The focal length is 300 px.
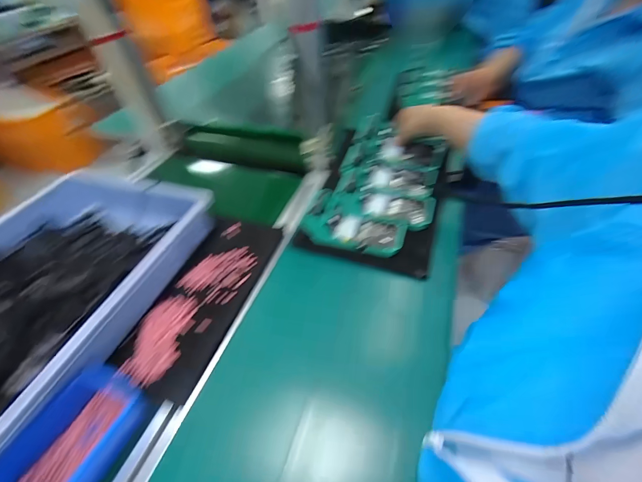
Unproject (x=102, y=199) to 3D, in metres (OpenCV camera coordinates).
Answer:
(-0.456, -0.087, 0.634)

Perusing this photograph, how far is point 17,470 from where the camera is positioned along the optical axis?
32.1cm

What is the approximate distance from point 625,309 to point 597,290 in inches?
0.95

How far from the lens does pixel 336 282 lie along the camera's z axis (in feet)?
2.615

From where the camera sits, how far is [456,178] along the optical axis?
24.83 inches

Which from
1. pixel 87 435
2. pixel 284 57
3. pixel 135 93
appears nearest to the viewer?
pixel 87 435

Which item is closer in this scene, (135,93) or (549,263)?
(549,263)

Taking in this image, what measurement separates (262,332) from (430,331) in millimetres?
427

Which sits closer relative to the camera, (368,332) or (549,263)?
(549,263)

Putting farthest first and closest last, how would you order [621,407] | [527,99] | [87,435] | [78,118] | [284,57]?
[78,118] → [284,57] → [527,99] → [87,435] → [621,407]

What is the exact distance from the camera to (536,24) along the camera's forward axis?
2.291ft

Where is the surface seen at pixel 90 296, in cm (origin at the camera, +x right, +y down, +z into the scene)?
(-33.2, 8.0, 43.8)

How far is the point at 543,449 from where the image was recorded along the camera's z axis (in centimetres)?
18.6

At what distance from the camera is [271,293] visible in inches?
31.35

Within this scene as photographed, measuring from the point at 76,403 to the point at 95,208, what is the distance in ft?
1.373

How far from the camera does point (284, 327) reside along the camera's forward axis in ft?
2.619

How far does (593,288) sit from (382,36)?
117.2 centimetres

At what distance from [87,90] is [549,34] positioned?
2.192 meters

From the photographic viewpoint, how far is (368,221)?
56.1 centimetres

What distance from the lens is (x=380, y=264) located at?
0.520m

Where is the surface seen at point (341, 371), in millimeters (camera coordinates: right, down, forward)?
(54, 337, 787)

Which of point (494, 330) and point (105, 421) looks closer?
point (494, 330)

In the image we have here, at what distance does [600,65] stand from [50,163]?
2.379 meters
